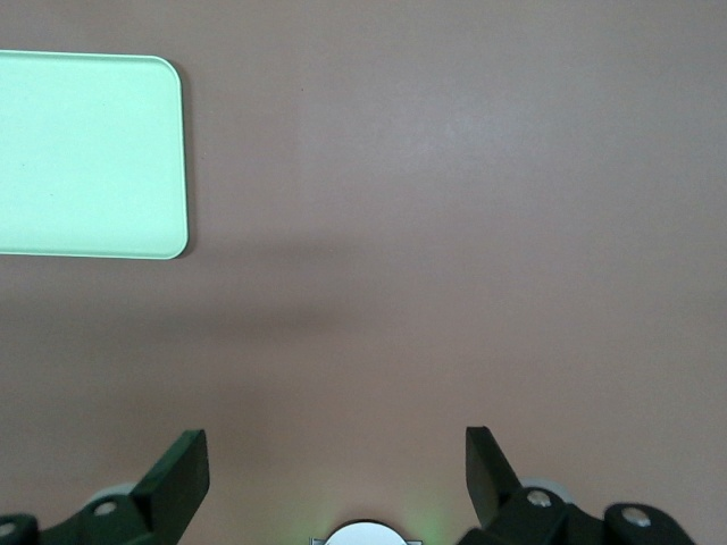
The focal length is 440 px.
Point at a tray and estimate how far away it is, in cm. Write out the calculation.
Position in the image: (92, 133)
Edge pixels: (93, 55), (93, 256)
Size in the image = 256 - 55 = 201 px
Physical size ≈ 26.7 cm
Distance = focal length × physical size / size in the image = 440 × 26.7 / 201 = 58.4 cm
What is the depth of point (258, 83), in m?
0.571
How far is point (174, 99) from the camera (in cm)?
57.5
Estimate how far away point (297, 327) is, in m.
0.639
